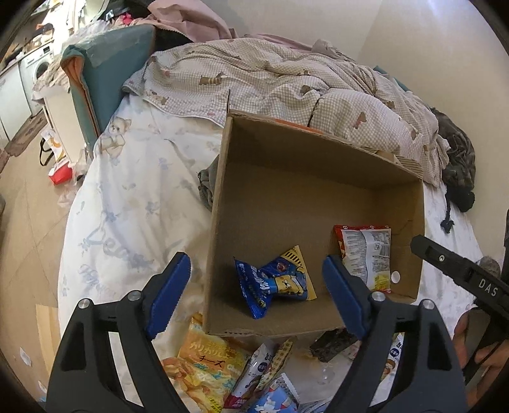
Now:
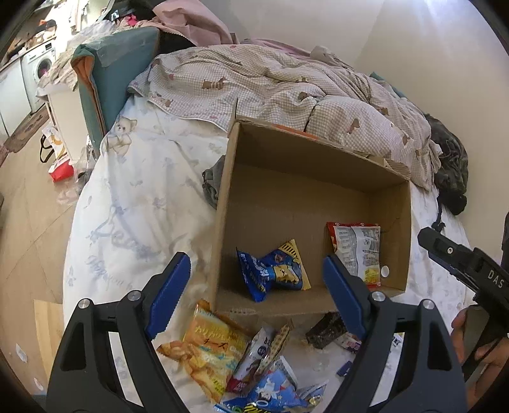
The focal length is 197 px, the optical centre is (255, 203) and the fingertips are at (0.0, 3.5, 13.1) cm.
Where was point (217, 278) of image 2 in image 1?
[212, 292]
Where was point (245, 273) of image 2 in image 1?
[244, 286]
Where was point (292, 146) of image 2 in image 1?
[294, 142]
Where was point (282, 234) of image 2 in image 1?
[285, 239]
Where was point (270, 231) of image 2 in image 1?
[271, 237]
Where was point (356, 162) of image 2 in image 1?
[364, 158]
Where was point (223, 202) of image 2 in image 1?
[216, 206]
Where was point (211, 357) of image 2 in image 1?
[207, 376]
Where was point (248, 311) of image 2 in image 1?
[245, 332]
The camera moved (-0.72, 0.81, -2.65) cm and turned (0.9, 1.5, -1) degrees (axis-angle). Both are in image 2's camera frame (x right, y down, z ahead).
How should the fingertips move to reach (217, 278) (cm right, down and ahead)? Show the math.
Match in image 1: (212, 292)
Lens distortion: too large to triangulate
Depth ≈ 15.3 cm
Right of the camera ≈ -3.2 cm
Down from the camera ≈ 6.2 cm
Offset = (right, down, depth) - fingertips = (-3.2, 6.2, 15.3) - (0.0, 3.5, 13.1) = (-3.2, 2.7, 2.2) cm
Between the fingers? no
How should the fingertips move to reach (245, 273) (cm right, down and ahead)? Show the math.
Match in image 1: (244, 286)
Lens distortion: too large to triangulate
Depth ≈ 21.8 cm
Right of the camera ≈ -1.2 cm
Down from the camera ≈ 8.1 cm
Offset = (right, down, depth) - fingertips = (-1.2, 8.1, 21.8) - (0.0, 3.5, 13.1) = (-1.2, 4.6, 8.7) cm
Between the fingers? no
